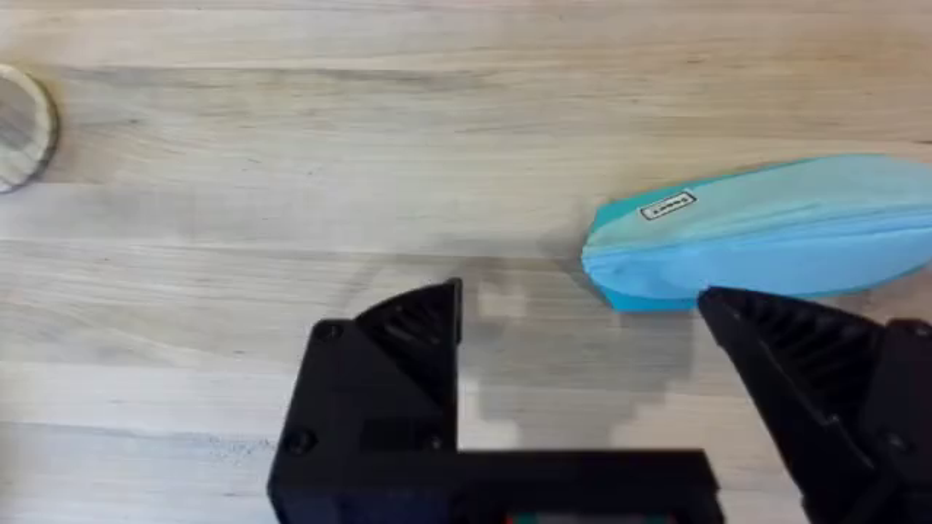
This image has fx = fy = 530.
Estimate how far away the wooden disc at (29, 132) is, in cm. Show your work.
Physical size ≈ 9.1 cm
Edge pixels: (29, 74), (29, 182)
Apparent size = 182 - 74 = 108 px
Depth = focal length · physical size / apparent size = 530 · 9.1 / 108 = 44.7 cm
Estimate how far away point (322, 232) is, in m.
0.400
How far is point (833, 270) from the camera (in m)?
0.300
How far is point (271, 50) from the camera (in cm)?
41.9
